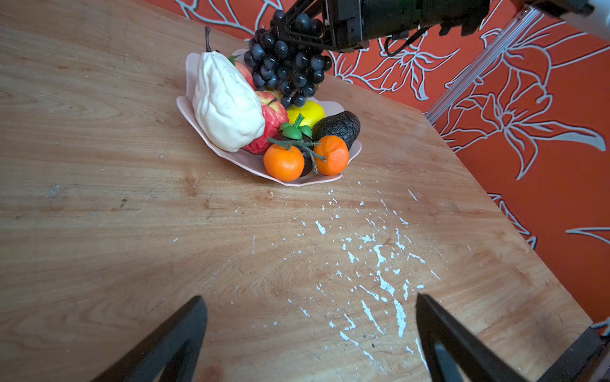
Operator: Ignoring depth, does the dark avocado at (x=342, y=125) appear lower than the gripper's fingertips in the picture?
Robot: No
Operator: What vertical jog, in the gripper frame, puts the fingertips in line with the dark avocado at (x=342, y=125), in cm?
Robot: 2.7 cm up
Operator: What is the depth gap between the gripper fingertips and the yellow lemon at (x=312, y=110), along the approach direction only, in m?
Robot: About 0.264 m
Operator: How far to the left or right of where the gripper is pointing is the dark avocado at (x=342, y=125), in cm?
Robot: 4.4 cm to the right
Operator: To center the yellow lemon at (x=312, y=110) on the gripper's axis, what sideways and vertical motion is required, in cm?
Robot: 0.6 cm to the right, 3.7 cm up
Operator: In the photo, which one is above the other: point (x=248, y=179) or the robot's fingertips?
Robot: Point (x=248, y=179)
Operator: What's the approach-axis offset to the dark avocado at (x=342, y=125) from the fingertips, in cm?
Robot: About 21.9 cm
